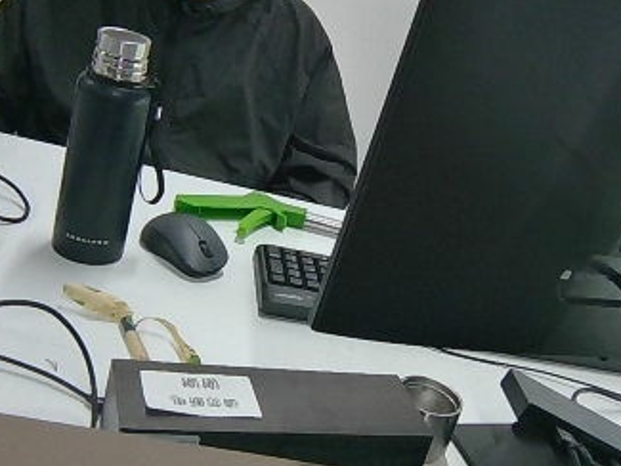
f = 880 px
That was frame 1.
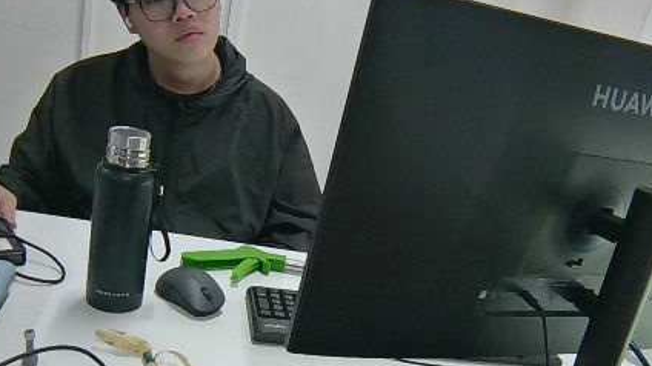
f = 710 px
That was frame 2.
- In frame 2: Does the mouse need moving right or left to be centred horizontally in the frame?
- Right
